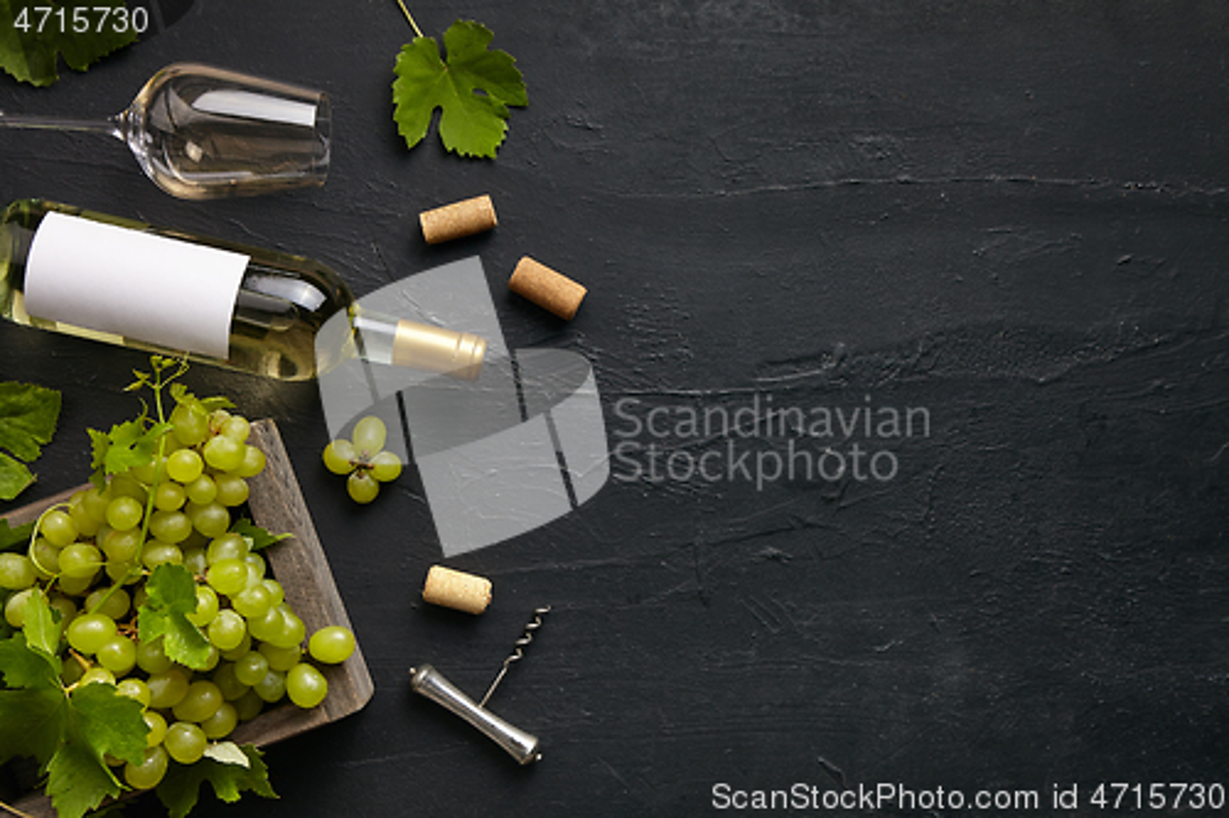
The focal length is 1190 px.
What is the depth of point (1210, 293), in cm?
76.2
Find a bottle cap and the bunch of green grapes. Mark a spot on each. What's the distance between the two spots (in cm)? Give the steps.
Bottle cap: at (438, 350), depth ≈ 68.1 cm
Bunch of green grapes: at (365, 460), depth ≈ 71.7 cm
Difference across the image ≈ 8.2 cm
Depth difference = 71.7 - 68.1 = 3.6 cm
Total distance = √(difference across the image² + depth difference²) = √(8.2² + 3.6²) = 9.0 cm
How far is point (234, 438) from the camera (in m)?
0.660
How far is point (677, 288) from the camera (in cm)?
74.3
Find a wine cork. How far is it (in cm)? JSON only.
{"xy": [546, 288], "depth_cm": 72.1}
